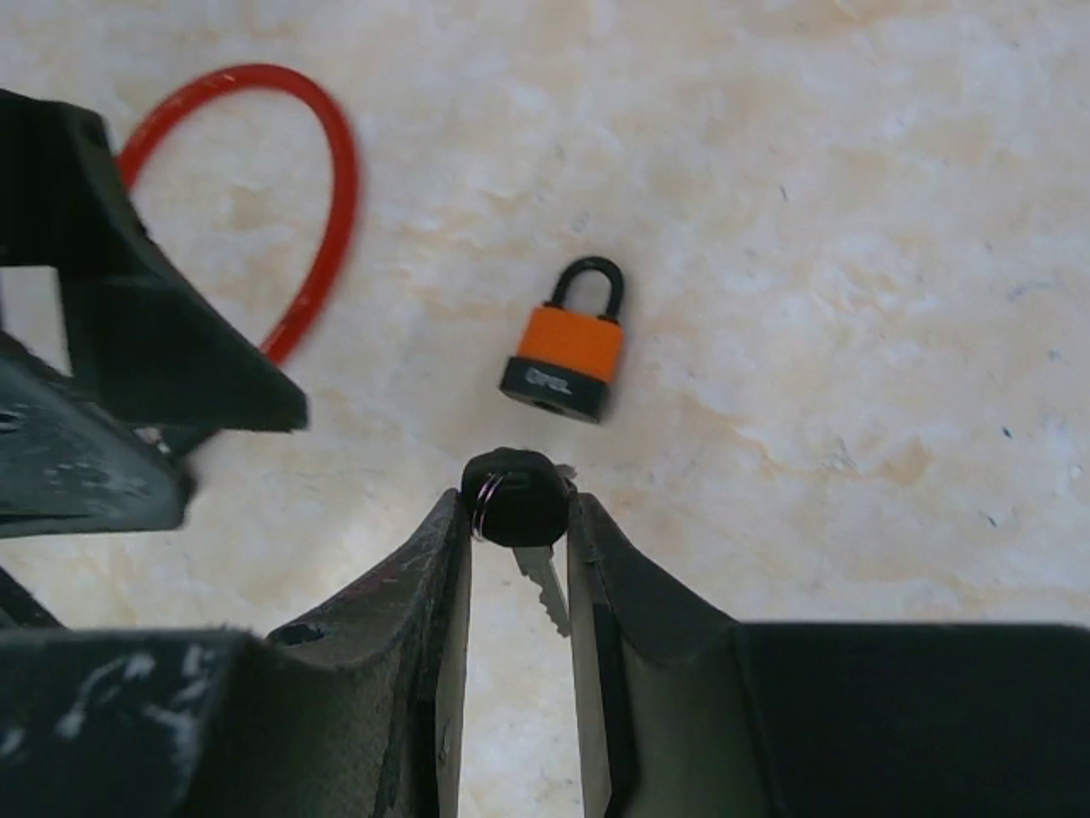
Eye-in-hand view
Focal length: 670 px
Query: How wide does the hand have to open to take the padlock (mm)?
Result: Roughly 42 mm
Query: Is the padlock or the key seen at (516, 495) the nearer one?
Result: The key
